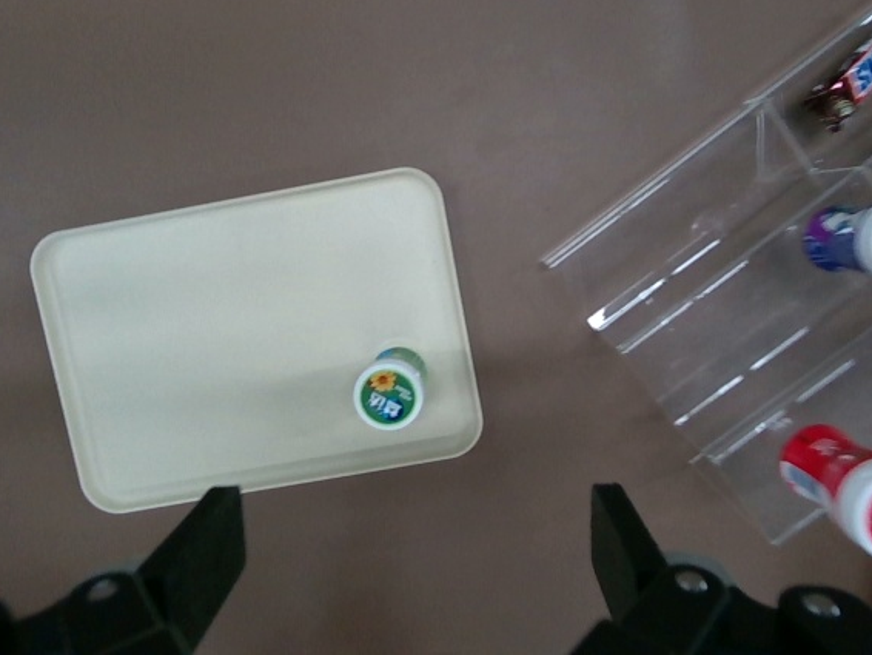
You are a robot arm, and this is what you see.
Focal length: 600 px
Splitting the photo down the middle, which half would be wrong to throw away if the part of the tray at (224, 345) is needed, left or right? Left
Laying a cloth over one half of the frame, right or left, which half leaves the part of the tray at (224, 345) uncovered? Right
